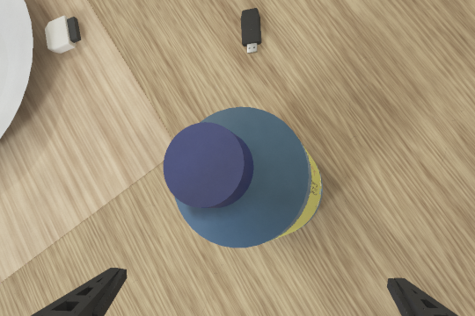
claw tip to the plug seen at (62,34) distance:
11.0 inches.
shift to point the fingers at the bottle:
0.3 inches left, then 1.8 inches up.
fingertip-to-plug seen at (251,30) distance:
7.6 inches.
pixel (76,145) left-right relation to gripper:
Left.
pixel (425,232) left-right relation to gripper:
Right.
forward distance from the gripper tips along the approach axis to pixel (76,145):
6.5 inches.
